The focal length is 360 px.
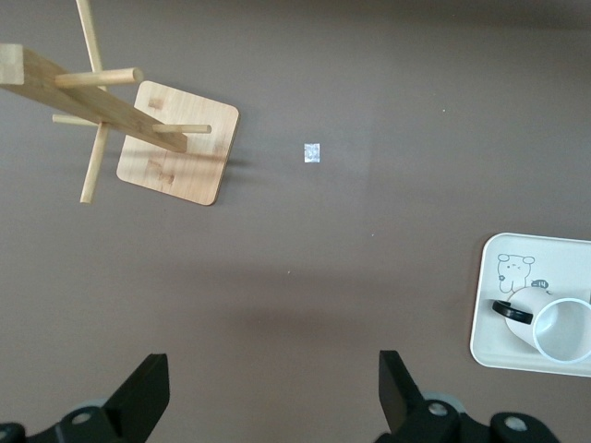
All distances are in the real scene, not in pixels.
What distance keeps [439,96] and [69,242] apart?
2.087 feet

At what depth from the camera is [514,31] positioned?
1.806ft

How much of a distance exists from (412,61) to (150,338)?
0.61 metres

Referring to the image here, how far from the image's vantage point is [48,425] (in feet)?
1.96

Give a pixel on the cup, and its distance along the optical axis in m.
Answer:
(560, 329), 0.552 m

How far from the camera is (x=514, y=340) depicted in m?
0.57

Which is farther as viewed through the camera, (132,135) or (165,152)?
(165,152)

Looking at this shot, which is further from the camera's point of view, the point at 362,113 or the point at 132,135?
the point at 362,113

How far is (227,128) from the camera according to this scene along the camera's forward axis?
1.825ft

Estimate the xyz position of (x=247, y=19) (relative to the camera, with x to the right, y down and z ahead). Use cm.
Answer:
(-8.0, -32.1, 55.4)

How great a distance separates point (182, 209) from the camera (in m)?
0.57

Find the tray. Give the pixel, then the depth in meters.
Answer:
(516, 278), 0.572 meters

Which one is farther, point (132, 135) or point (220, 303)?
point (220, 303)

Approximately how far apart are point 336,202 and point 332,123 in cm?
12.5

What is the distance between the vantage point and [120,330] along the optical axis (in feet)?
1.92

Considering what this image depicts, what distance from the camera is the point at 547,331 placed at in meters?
0.56

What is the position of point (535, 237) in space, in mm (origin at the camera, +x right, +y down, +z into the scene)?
(378, 19, 567)

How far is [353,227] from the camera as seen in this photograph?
57.2 cm

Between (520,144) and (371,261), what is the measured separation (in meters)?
0.30
